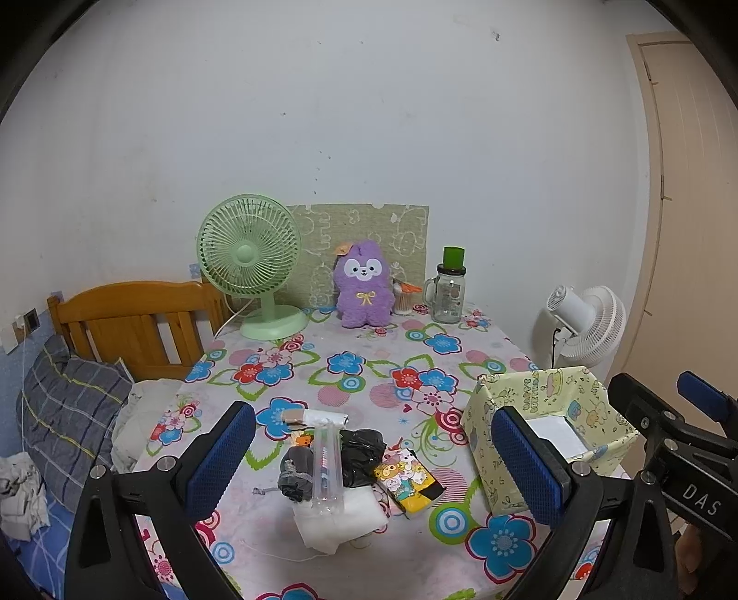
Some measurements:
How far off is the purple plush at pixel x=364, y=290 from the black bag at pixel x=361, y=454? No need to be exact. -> About 44 cm.
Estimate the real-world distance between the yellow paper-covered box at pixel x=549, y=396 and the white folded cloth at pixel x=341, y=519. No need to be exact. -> Roughly 33 cm in a straight line.
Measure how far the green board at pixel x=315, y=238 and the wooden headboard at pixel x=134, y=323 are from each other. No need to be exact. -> It's about 68 cm.
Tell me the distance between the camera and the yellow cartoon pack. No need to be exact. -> Approximately 27 cm.
